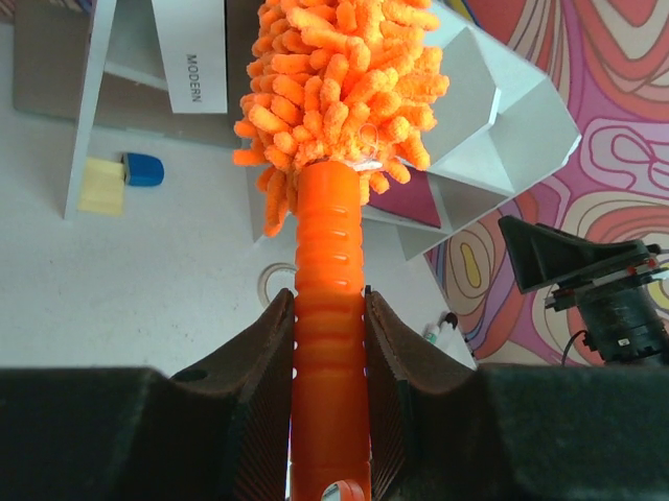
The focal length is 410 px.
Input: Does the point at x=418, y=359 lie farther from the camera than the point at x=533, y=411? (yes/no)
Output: Yes.
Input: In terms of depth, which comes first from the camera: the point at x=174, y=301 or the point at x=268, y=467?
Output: The point at x=268, y=467.
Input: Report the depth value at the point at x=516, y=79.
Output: 0.596 m.
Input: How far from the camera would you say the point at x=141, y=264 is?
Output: 0.509 m.
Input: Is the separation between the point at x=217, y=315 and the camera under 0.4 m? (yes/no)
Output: No.
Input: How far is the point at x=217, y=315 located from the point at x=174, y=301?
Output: 0.058 m.
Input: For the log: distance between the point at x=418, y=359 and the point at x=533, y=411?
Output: 0.053 m.
